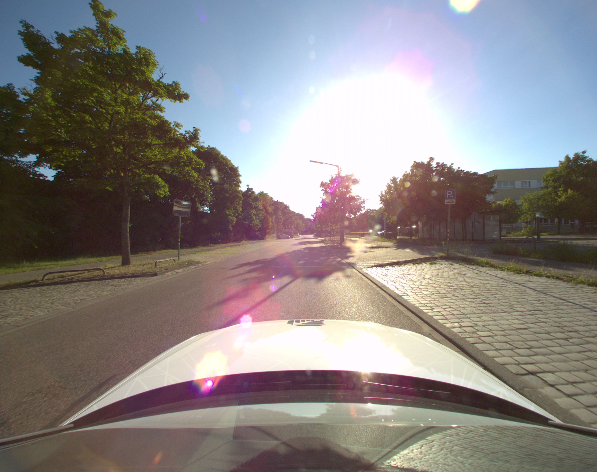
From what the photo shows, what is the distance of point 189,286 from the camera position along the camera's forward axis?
6895 mm

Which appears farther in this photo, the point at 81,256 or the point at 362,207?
the point at 362,207

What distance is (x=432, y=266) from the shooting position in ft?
29.1

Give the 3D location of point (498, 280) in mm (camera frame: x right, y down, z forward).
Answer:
(5383, 1236, 6154)

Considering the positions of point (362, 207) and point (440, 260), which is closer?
point (440, 260)

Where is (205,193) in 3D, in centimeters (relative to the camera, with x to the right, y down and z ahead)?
(-1007, -422, 2317)

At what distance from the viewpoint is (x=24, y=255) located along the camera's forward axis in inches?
557

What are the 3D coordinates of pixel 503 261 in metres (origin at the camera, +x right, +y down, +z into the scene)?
(7.09, 0.94, 7.88)

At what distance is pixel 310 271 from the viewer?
8.97 m

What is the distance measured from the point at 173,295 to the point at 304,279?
12.5ft

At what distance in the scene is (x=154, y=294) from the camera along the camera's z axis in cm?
617

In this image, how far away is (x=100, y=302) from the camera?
5.61 meters

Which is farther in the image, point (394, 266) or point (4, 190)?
point (4, 190)

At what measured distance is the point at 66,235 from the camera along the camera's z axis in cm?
1804

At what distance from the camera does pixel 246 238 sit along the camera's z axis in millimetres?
49030

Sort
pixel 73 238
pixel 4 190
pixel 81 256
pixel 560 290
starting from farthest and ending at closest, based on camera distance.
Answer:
pixel 73 238
pixel 81 256
pixel 4 190
pixel 560 290

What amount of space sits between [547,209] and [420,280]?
47.3 m

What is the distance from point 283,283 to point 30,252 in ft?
58.3

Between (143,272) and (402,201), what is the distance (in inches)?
1284

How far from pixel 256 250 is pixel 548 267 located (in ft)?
64.9

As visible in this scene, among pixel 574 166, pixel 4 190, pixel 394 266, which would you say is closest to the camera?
pixel 394 266

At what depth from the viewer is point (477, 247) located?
567 inches

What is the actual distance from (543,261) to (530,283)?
12.6 ft
